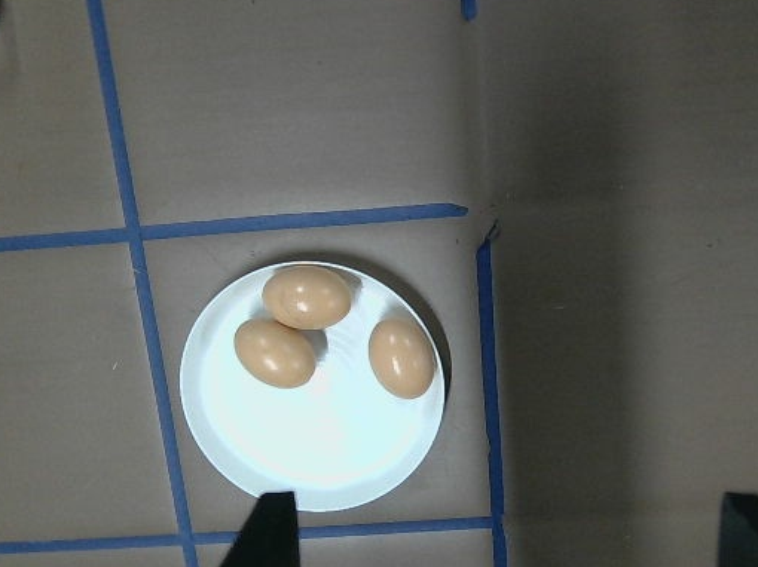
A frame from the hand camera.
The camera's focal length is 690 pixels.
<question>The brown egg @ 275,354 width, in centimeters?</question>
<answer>3.8 centimeters, roughly.</answer>
